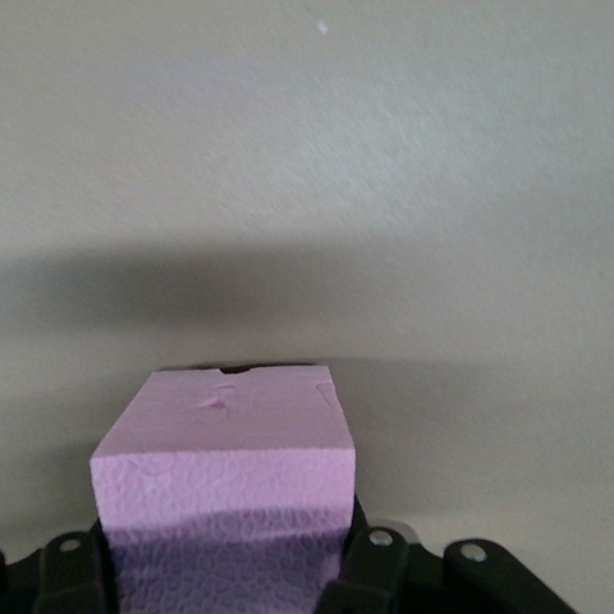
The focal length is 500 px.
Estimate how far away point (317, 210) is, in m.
0.169
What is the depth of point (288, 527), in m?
0.116
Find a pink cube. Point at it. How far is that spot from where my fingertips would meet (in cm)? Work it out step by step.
Where the fingertips would meet: pixel (238, 489), depth ≈ 16.4 cm
Pink cube: pixel (224, 470), depth ≈ 11.2 cm
Ahead = object depth − fingertip depth = 11.2 − 16.4 = -5.2 cm
Right of the fingertips ≈ 0.0 cm
Down from the fingertips ≈ -2.3 cm
Distance = √(ahead² + right² + down²) = √((-5.2)² + 0.0² + (-2.3)²) = 5.7 cm
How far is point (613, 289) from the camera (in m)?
0.172
